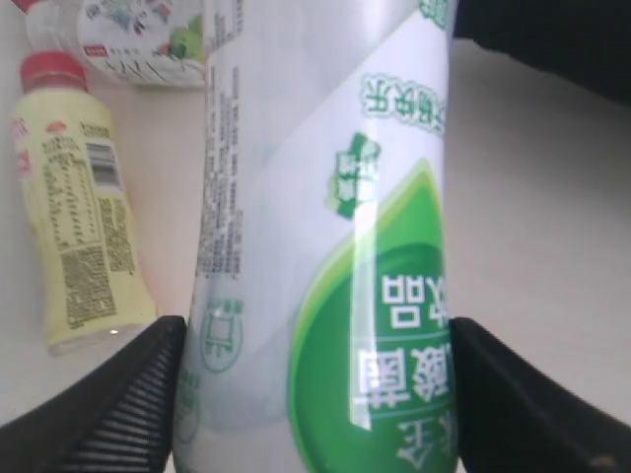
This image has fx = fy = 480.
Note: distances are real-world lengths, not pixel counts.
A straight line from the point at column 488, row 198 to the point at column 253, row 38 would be 0.23 m long.
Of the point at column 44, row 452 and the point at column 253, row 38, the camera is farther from the point at column 253, row 38.
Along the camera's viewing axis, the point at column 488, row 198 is 0.29 m out.
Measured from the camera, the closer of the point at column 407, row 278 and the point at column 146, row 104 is the point at column 407, row 278.
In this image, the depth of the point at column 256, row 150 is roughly 0.09 m.
